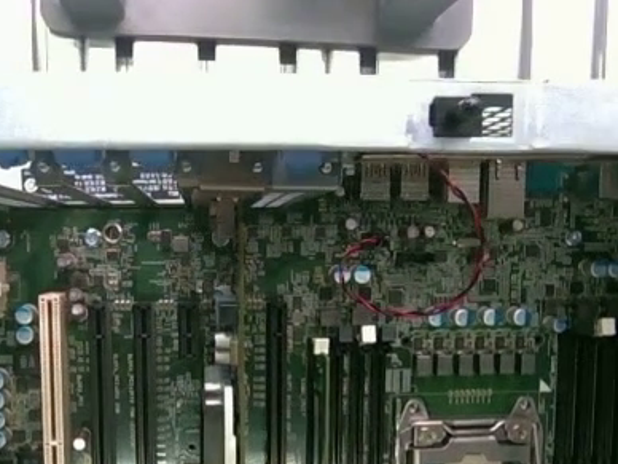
(1) Work out how far the spot at pixel (505, 342) is from the camera's viewpoint.
Solution: 312 mm
(2) Tell me the distance from the camera to the spot at pixel (553, 385).
Solution: 316 mm
(3) The spot at pixel (274, 144) — depth?
Solution: 144 mm
(4) Work out whether the spot at pixel (107, 173) or the spot at pixel (370, 64) is the more distant one.
Solution: the spot at pixel (370, 64)
(5) Quick one: the spot at pixel (276, 39) nearer the lens than the spot at pixel (13, 184)?
Solution: no
(6) Can you measure the spot at pixel (370, 64) to the spot at pixel (276, 39)?
Solution: 49 mm
